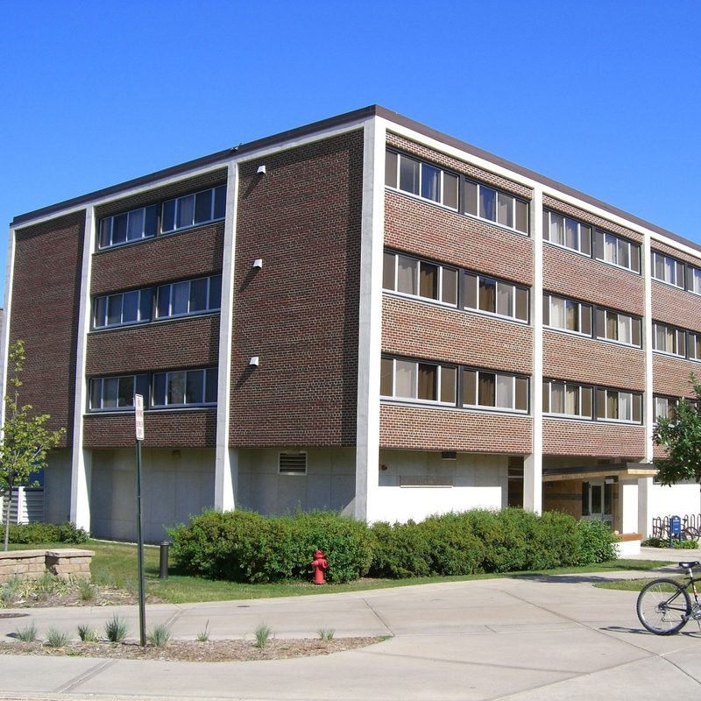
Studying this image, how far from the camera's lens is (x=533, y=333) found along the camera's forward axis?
31.0m

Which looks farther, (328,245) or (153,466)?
(153,466)

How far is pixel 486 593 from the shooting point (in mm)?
17906

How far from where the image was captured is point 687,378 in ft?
130

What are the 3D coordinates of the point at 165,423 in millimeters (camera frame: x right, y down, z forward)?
(-5896, 2328, 30734)

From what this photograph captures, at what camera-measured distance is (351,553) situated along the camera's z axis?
69.5 ft

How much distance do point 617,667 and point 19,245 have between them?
32.2 metres

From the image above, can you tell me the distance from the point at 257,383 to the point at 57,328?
11032mm

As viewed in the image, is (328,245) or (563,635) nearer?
(563,635)

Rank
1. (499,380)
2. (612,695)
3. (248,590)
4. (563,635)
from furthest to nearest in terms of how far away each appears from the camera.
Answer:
1. (499,380)
2. (248,590)
3. (563,635)
4. (612,695)

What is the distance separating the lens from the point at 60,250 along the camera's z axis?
3569cm

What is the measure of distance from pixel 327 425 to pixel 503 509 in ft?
17.1

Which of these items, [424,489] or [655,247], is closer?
[424,489]

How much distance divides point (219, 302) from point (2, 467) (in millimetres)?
8030

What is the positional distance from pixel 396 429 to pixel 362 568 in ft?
17.1

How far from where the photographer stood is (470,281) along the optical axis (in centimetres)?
2898

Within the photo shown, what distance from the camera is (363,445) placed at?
25.0 m

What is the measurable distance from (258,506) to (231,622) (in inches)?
592

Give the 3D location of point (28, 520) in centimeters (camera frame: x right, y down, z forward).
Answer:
(-1193, 631, 3578)

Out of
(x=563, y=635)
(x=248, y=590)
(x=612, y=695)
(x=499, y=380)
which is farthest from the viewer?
(x=499, y=380)

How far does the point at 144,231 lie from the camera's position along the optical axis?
32844 millimetres

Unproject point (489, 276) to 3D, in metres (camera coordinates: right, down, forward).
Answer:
(4.26, -2.27, 29.66)

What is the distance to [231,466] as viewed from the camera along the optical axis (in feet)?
94.3
